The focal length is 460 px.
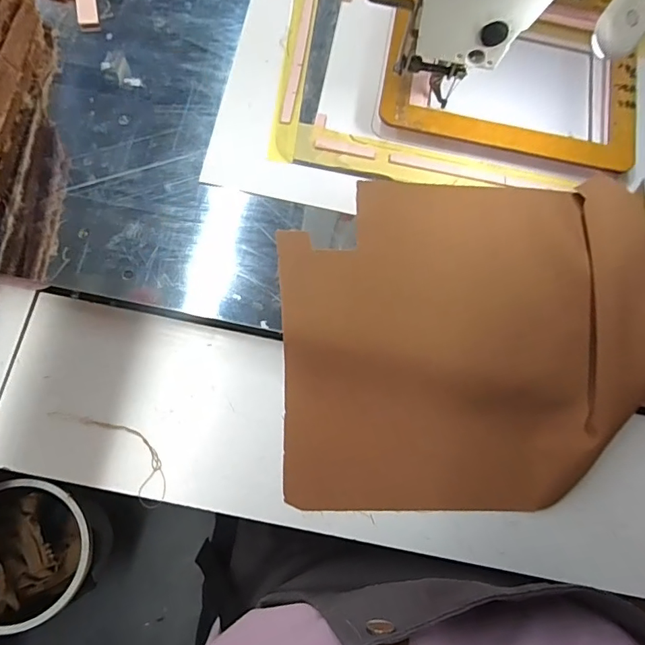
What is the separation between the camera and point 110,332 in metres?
0.391

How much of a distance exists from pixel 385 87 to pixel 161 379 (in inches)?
13.17

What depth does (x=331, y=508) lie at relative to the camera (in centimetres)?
36.2

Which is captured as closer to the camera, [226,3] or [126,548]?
[226,3]

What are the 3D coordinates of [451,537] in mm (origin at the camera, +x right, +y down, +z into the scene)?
(102, 174, 359)

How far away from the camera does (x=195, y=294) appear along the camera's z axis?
393 millimetres

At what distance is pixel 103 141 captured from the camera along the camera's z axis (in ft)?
1.408

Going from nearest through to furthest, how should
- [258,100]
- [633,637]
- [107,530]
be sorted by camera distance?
[633,637], [258,100], [107,530]

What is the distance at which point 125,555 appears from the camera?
1.024 m

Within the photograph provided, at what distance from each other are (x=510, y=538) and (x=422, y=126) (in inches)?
14.33

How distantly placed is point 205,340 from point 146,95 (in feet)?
0.794

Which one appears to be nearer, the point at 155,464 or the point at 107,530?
the point at 155,464

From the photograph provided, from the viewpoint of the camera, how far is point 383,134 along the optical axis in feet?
1.552

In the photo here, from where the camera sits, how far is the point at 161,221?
16.10 inches

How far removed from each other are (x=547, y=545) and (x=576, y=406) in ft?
0.377

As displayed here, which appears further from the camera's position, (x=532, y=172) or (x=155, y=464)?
(x=532, y=172)

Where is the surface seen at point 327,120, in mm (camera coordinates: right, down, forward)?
(2, -186, 467)

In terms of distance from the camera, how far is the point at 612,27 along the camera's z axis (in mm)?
309

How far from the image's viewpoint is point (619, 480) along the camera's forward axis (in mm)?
389

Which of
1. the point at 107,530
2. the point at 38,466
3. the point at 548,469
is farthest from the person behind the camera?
the point at 107,530

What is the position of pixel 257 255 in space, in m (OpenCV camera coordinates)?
(-0.059, -0.054, 0.411)

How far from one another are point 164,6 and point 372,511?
0.519 m

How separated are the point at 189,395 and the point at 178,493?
0.259ft
